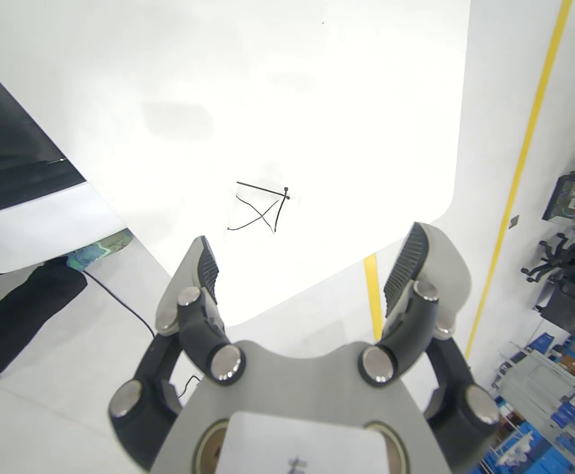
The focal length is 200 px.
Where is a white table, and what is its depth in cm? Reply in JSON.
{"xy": [314, 89], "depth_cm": 28.0}
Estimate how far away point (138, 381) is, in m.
0.065
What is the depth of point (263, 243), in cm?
34.6
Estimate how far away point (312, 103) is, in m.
0.287
